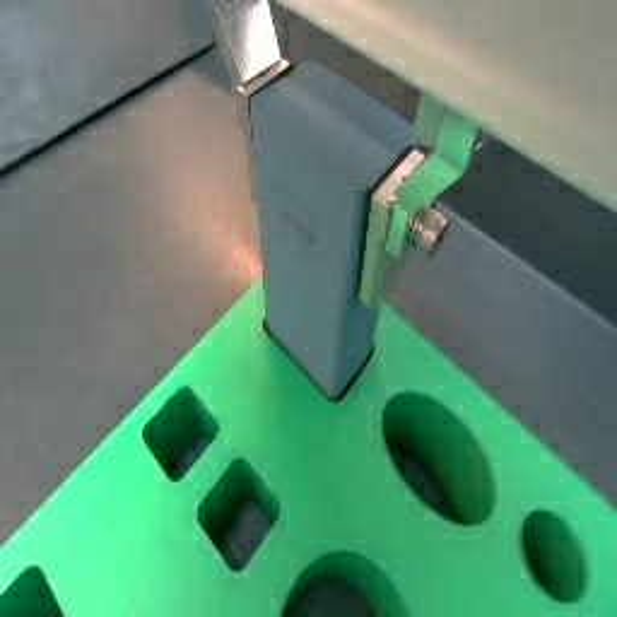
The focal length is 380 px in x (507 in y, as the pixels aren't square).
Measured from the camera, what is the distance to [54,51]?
0.337m

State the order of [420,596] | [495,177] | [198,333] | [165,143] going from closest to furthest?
[420,596] → [198,333] → [495,177] → [165,143]

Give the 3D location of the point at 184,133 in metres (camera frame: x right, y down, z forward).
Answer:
(-0.110, -0.123, 0.353)

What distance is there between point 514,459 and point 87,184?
1.117 ft

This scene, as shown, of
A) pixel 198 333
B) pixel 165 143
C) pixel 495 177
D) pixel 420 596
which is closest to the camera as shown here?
pixel 420 596

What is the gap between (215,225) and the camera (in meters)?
0.300

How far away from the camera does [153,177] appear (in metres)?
0.324

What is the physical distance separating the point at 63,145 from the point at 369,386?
1.062 feet

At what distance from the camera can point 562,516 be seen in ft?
0.530

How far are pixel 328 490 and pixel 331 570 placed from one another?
0.110 ft

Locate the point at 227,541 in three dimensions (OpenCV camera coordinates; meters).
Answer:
(-0.039, 0.092, 0.198)

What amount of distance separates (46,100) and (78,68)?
0.036 metres

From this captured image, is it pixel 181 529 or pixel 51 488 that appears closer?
pixel 181 529

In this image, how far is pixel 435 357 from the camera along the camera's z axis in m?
0.196

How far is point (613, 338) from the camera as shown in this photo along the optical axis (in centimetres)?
26.6

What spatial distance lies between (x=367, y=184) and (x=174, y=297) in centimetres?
19.4

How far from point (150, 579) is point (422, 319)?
0.203 m

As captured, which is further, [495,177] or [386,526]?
[495,177]

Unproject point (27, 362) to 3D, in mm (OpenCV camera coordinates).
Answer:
(-176, 26, 239)

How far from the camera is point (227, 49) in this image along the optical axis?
0.124 m

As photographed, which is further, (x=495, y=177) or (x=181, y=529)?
(x=495, y=177)

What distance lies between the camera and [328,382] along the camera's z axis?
0.170 meters

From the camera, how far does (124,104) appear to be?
0.369 metres
